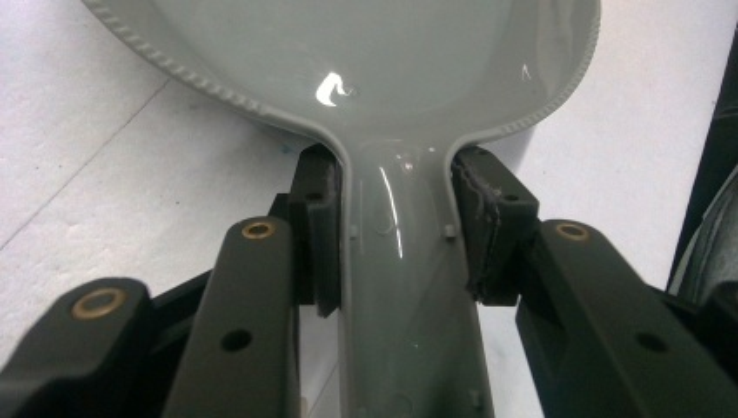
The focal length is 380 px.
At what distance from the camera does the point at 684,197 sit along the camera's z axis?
169 mm

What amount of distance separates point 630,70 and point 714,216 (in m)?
0.128

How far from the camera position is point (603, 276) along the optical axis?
6.6 centimetres

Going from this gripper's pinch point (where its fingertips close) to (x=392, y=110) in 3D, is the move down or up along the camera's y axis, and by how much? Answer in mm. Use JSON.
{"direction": "up", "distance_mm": 28}

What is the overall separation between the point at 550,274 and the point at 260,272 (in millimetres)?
54

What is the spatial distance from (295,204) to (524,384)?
10.2 centimetres

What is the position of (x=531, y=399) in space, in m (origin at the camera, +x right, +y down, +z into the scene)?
(0.055, 0.064, 0.126)

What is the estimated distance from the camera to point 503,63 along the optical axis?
141mm

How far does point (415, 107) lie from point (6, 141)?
12.0 centimetres

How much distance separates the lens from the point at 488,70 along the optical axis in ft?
0.461

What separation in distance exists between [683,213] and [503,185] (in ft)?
0.445

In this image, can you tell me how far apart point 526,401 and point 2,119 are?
18.0cm

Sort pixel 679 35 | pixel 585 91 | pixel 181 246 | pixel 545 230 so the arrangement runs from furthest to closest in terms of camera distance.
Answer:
pixel 679 35, pixel 585 91, pixel 181 246, pixel 545 230

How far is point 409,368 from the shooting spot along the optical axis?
8.1 cm

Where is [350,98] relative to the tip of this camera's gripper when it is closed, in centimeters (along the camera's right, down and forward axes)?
(-1.1, -3.1, 1.5)

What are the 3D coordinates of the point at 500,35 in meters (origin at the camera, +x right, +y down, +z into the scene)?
(0.052, -0.068, 0.148)

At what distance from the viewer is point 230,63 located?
0.112 meters

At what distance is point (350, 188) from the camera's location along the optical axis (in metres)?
0.094

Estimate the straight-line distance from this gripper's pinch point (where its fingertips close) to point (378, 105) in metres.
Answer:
0.034

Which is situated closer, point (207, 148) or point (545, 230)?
point (545, 230)

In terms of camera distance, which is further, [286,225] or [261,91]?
[261,91]

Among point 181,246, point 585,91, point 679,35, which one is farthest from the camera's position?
point 679,35

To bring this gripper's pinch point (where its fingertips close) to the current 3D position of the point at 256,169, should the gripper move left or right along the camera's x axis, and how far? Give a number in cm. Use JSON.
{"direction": "left", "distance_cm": 4.1}

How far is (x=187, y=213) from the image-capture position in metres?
0.112

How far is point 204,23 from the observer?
0.367 ft

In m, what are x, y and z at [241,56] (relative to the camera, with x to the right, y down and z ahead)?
(-0.039, -0.046, 0.114)

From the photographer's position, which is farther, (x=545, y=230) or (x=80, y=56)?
(x=80, y=56)
